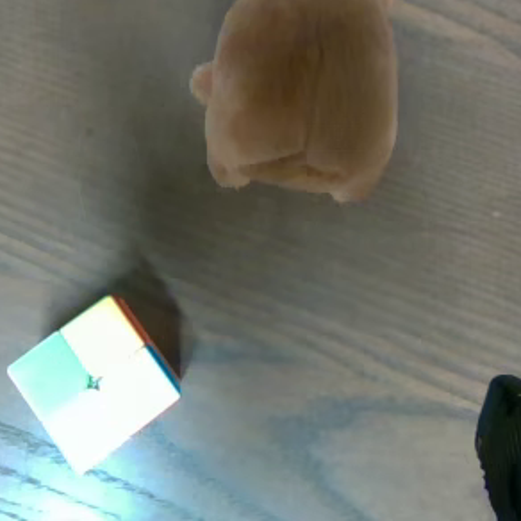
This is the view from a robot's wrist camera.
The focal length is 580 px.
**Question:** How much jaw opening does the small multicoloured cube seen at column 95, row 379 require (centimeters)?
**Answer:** 5.1 centimeters

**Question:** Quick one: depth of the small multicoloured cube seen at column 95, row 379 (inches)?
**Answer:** 8.8 inches

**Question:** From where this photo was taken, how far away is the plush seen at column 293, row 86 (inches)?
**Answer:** 8.9 inches

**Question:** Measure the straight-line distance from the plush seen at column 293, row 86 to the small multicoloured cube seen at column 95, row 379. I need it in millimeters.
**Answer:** 137 millimeters

